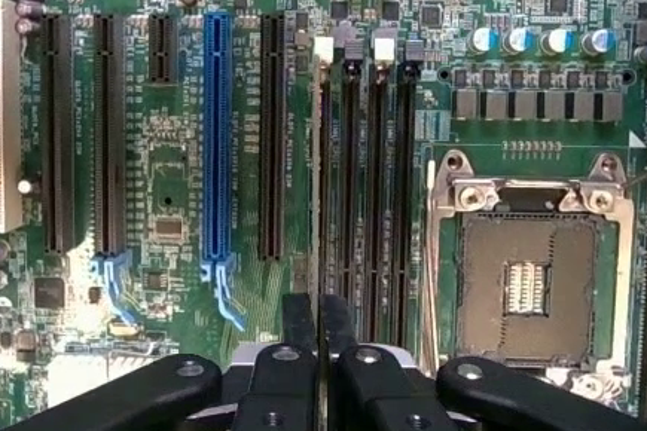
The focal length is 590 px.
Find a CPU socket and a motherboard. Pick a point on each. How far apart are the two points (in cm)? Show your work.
CPU socket: pixel (530, 274), depth ≈ 21.6 cm
Motherboard: pixel (162, 185), depth ≈ 22.2 cm
Gap across the image ≈ 14.1 cm
Depth gap = 22.2 - 21.6 = 0.6 cm
Total distance = √(gap across the image² + depth gap²) = √(14.1² + 0.6²) = 14.1 cm
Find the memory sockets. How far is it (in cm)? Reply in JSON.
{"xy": [375, 199], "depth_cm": 21.5}
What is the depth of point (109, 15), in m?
0.208
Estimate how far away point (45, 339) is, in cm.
22.7
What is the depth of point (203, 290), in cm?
22.3
